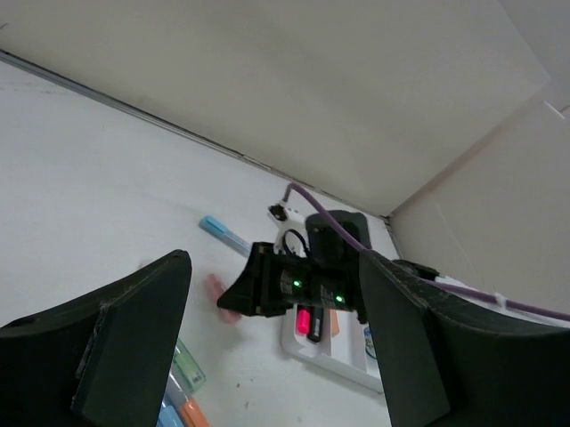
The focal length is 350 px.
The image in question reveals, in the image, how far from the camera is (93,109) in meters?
0.612

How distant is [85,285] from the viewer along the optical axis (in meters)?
0.429

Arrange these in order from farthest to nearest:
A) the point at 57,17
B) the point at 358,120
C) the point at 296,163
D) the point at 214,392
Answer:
the point at 296,163, the point at 358,120, the point at 57,17, the point at 214,392

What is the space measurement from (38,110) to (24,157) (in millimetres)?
108

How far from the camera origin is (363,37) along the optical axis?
0.670 m

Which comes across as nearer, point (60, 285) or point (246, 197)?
point (60, 285)

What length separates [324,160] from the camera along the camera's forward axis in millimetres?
897

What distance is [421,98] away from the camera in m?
0.804

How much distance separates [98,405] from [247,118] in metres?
0.732

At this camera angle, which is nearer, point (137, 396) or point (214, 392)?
point (137, 396)

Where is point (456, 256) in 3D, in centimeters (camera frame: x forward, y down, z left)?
(92.9, 10.2, -45.3)

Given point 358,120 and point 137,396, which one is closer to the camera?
point 137,396

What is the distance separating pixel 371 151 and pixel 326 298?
58.5cm

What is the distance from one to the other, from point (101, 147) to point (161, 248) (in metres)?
0.207

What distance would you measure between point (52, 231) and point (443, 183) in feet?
3.178

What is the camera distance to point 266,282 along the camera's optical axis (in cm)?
45.1

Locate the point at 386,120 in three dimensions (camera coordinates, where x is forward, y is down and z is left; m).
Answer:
(0.835, -0.236, -0.237)

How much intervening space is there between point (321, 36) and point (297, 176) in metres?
0.357

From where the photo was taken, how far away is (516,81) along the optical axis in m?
0.817

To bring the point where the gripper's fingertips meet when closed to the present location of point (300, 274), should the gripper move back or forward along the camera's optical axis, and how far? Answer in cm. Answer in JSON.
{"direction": "forward", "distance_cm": 28.9}

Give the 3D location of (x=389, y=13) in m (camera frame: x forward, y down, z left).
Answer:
(0.644, -0.382, -0.190)

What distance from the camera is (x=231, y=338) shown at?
509 mm

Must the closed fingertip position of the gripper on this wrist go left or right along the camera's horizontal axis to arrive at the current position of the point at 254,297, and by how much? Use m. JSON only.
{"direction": "left", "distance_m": 0.038}

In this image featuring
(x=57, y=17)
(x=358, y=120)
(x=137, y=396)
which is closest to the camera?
(x=137, y=396)

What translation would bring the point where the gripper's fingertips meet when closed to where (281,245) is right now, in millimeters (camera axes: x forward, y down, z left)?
(325, 21, 2)

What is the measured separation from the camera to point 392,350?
4.16 inches

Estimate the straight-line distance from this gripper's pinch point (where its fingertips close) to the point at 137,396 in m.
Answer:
0.073
